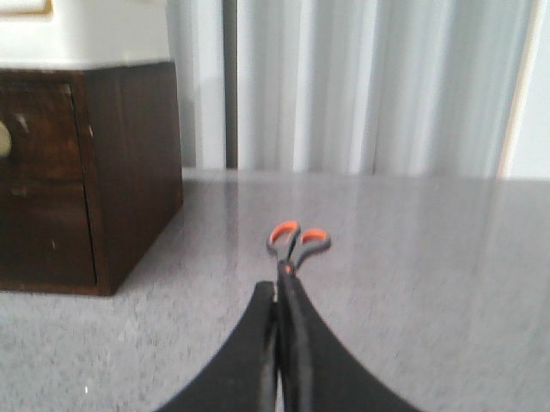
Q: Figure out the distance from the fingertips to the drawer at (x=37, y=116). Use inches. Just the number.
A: 12.8
